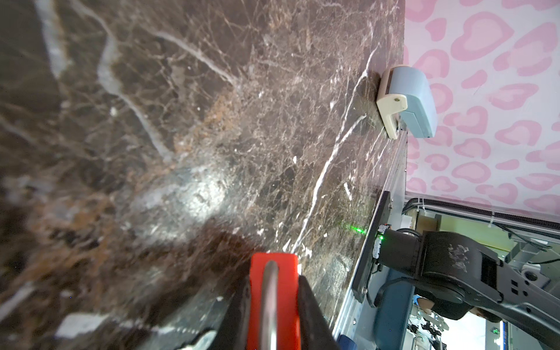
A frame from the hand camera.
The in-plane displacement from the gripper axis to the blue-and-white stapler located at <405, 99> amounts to 167 millimetres to the right and 58 millimetres up.
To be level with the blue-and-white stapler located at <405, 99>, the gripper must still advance 190 millimetres.
